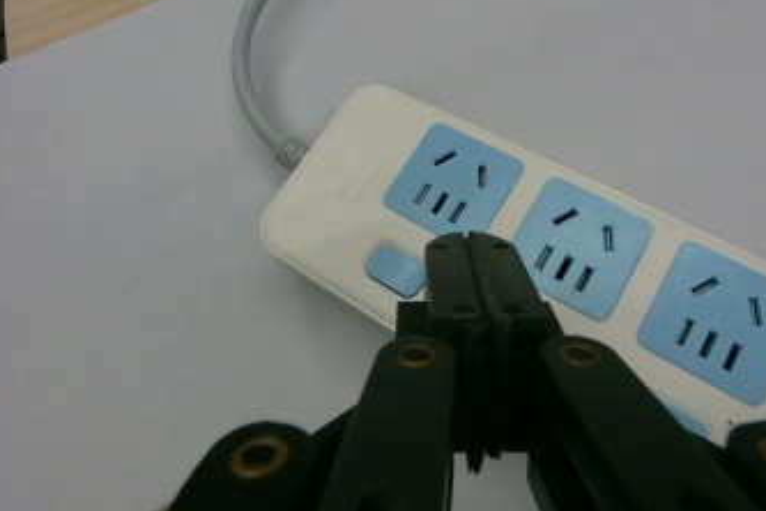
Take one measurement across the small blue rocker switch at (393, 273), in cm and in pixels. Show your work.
True size ≈ 1.2 cm
Endpoints: (385, 287), (406, 254)
Size in pixels = √((406 − 385)² + (287 − 254)²) = 39 px
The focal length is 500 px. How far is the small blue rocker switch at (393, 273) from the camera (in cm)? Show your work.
Depth = focal length × true size / size in pixels = 500 × 1.2 / 39 = 15.4 cm
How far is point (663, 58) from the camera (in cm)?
19.7
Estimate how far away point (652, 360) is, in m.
0.132
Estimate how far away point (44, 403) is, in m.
0.183
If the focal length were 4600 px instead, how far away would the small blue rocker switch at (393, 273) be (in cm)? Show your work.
Depth = focal length × true size / size in pixels = 4600 × 1.2 / 39 = 141.5 cm
